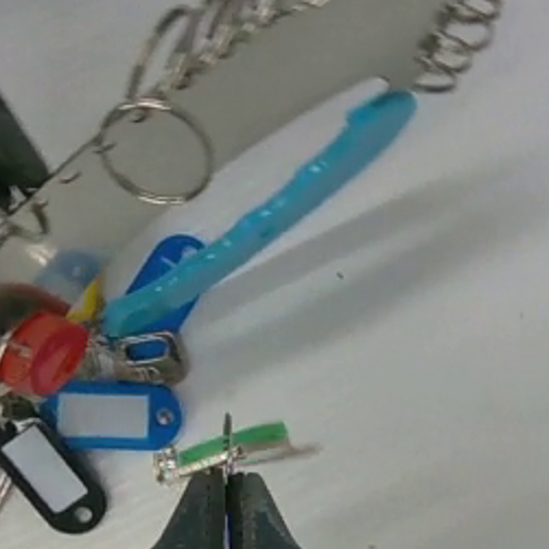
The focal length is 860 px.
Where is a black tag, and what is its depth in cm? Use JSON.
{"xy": [44, 466], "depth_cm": 28.7}
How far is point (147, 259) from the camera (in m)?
0.29
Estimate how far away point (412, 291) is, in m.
0.29
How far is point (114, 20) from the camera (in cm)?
30.1
